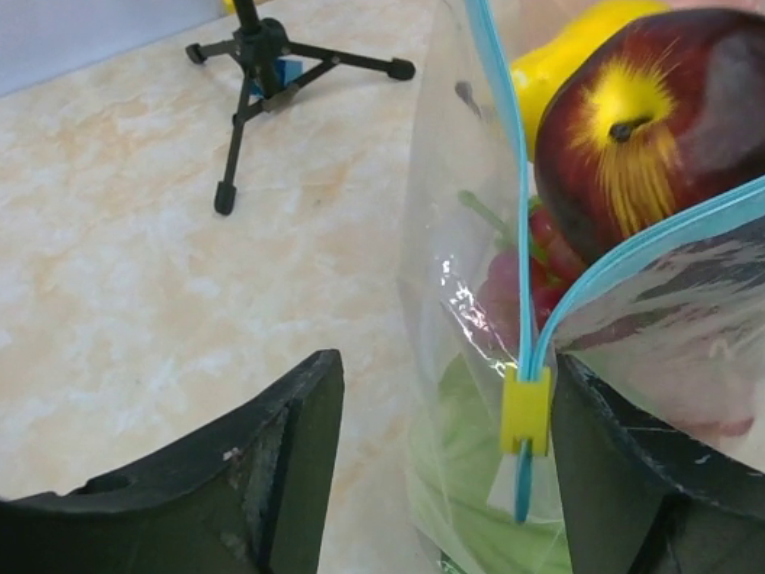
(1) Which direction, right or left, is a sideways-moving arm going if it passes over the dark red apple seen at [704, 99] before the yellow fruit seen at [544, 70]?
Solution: Left.
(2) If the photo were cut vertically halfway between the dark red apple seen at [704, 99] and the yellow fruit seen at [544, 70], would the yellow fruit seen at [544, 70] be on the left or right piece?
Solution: Left.
